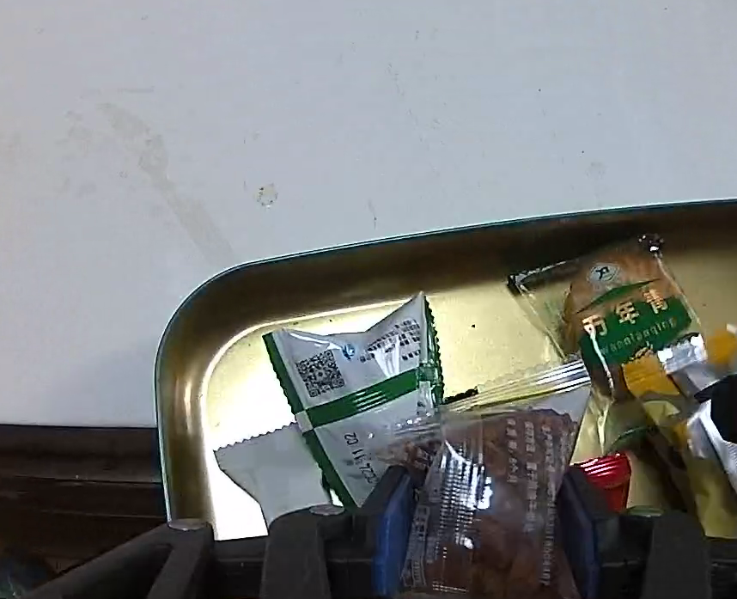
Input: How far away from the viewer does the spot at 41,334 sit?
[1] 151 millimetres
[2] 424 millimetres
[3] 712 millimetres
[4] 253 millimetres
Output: 4
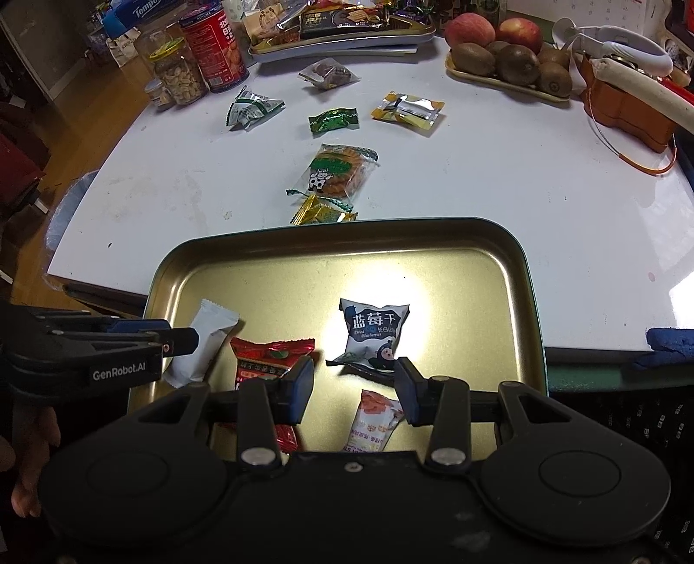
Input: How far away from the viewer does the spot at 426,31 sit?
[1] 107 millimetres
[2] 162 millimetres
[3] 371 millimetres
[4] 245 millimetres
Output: 3
